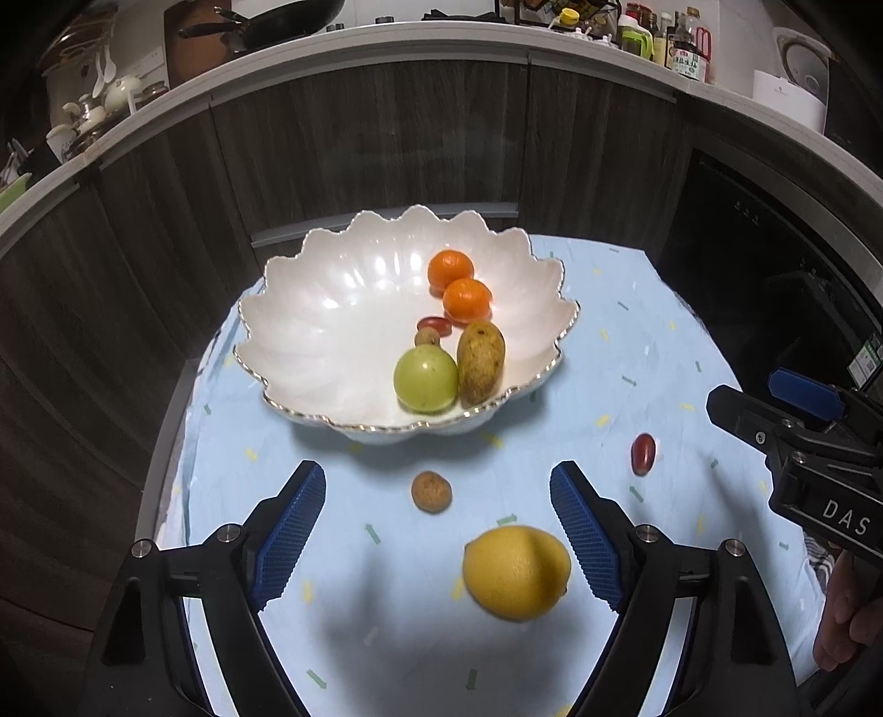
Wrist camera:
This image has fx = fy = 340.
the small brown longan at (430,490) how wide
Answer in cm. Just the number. 2.8
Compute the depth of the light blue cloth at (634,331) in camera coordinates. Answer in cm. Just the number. 31.5
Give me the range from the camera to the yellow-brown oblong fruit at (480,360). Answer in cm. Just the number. 22.6
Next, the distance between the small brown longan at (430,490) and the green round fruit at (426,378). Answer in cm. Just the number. 7.5
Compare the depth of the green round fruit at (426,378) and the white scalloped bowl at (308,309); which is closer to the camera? green round fruit
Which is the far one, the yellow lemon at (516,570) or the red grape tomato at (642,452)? red grape tomato
